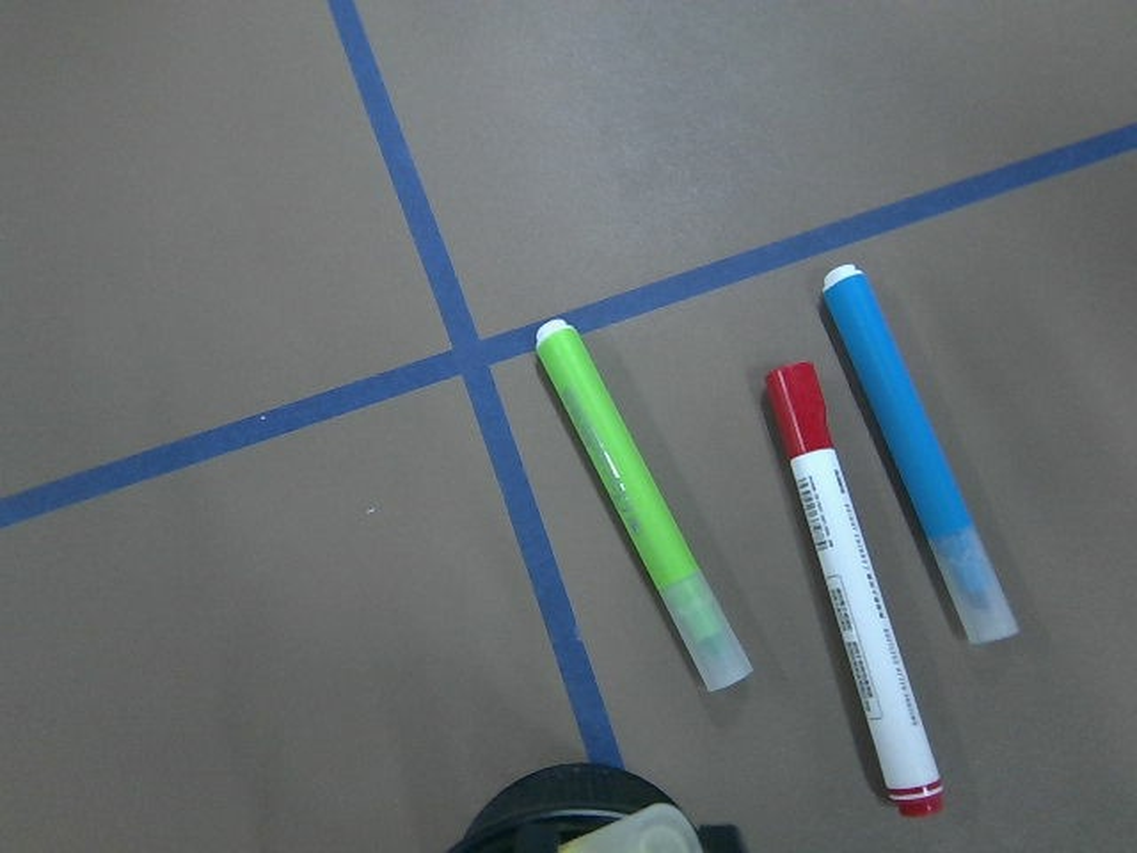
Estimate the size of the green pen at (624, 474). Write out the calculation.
Real span ≈ 13.2 cm
Edge pixels: (546, 324), (732, 682)
Span in the image = √((732 - 546)² + (682 - 324)²) = 403 px
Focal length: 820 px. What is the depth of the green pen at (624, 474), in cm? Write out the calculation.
Depth = focal length × real span / span in the image = 820 × 13.2 / 403 = 26.9 cm
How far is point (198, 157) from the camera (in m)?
0.32
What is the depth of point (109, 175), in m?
0.32
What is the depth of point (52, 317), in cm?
30.0
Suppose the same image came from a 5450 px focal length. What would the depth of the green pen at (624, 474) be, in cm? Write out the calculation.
Depth = focal length × real span / span in the image = 5450 × 13.2 / 403 = 178.5 cm
